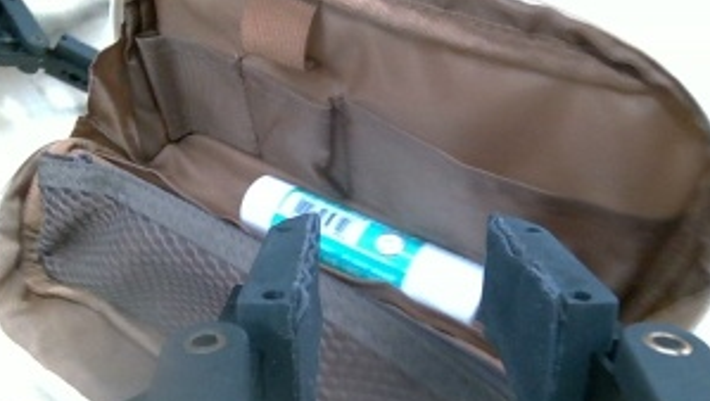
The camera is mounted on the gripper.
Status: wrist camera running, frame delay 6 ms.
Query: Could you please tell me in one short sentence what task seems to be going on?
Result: The gripper seems to be picking up a glue stick from a brown pouch, or placing it there.
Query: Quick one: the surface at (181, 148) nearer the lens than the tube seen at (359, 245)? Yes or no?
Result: no
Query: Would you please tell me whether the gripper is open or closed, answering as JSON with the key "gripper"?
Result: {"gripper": "open"}
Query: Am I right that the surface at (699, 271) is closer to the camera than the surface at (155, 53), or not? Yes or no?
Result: yes
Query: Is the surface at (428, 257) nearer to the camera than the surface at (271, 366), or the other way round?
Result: Looking at the surface at (271, 366) and the surface at (428, 257), the camera sits closer to the surface at (271, 366).
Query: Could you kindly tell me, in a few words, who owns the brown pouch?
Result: Sorry, the photo can't show that.
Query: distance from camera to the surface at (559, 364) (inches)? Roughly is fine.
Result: The depth at the surface at (559, 364) is 3 inches.
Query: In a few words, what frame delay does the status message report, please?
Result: It reports 6 ms.
